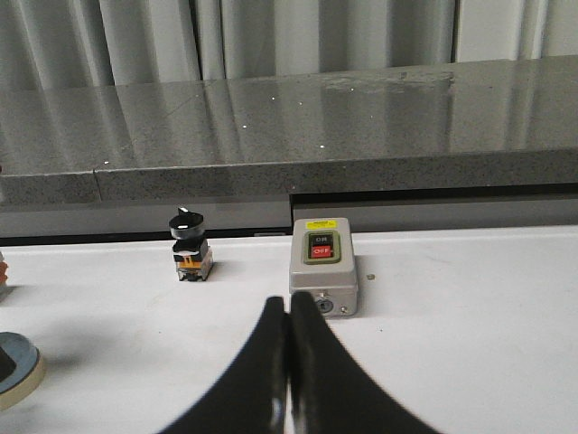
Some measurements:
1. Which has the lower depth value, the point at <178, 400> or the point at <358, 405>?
The point at <358, 405>
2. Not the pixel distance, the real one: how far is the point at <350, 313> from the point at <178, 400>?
156 mm
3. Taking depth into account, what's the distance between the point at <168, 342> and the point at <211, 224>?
183 mm
